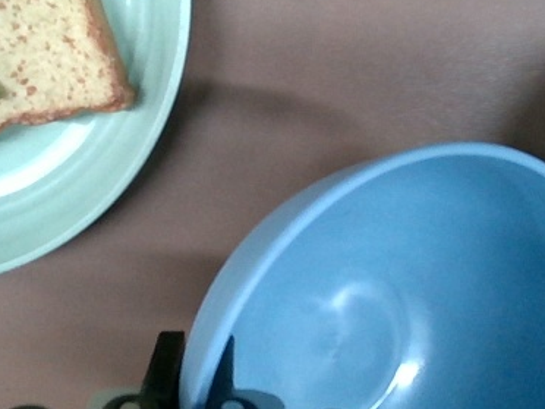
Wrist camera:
The spot at (235,232) is how far from the camera? I need it in millimeters. around 227 millimeters
Find the real distance, not the image one, between the spot at (301,9) and the blue bowl near (446,314). I need it in millimeters. around 118 millimeters
Less than 100 millimeters from the camera: is that where the spot at (104,321) is? no
